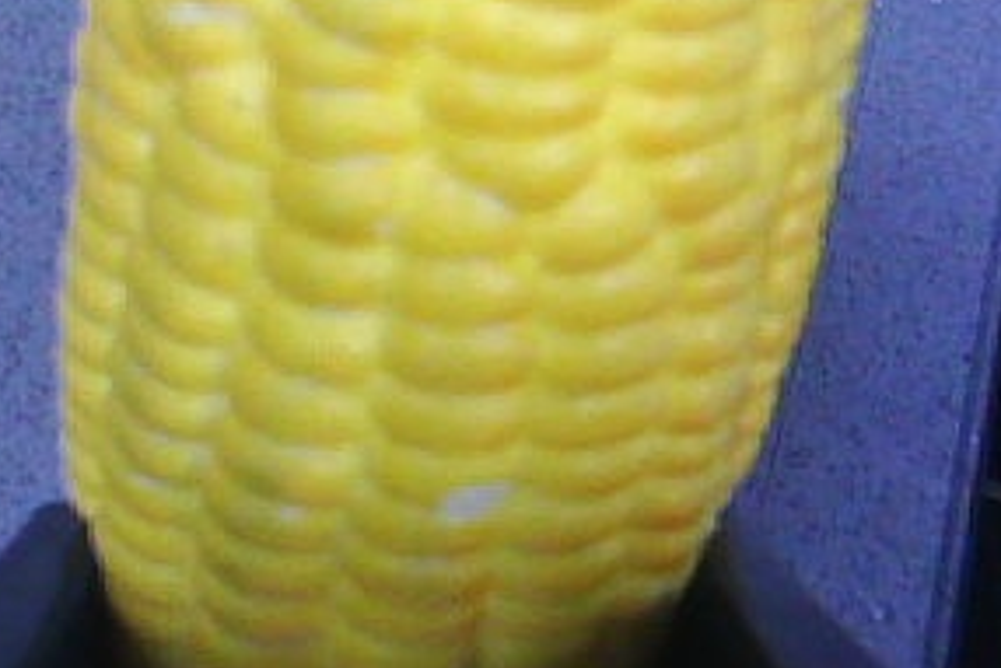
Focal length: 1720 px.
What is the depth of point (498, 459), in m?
0.093
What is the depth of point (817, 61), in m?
0.091
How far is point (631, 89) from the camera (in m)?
0.084
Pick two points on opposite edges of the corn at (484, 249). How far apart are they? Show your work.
Physical size ≈ 4.3 cm
Endpoints: (74, 192), (806, 295)
Size in the image = sqrt((806 - 74)^2 + (295 - 192)^2) = 739 px
